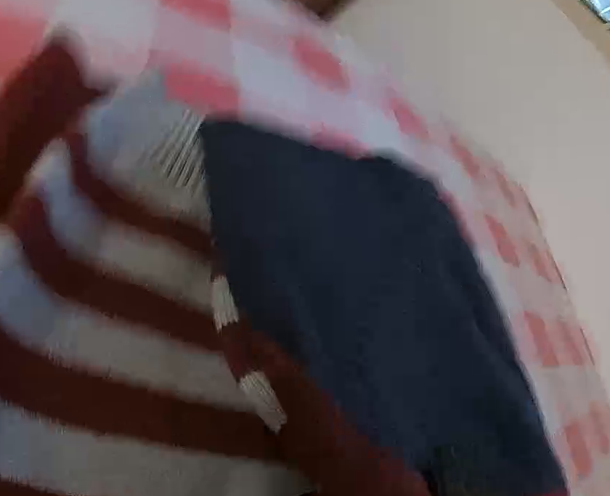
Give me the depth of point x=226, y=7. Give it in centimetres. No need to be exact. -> Depth: 26 cm.
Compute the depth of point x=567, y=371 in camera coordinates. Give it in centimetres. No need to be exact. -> It's 36 cm away.
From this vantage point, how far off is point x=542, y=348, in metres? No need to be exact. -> Maybe 0.34 m.
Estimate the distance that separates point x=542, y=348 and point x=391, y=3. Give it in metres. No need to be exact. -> Best guess: 1.01 m.
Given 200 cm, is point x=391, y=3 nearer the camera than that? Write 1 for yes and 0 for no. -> 1
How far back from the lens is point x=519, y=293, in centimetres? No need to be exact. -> Depth: 35 cm.
